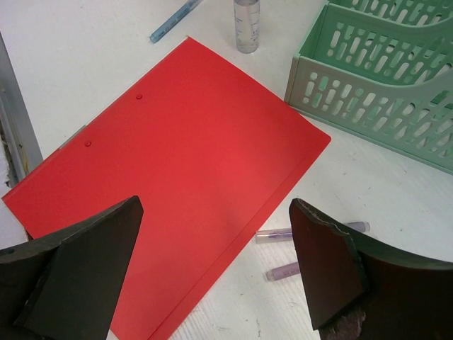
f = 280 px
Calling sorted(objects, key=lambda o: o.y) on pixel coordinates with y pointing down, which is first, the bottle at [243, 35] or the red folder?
the bottle
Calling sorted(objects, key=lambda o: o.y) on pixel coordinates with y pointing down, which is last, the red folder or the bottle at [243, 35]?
the red folder
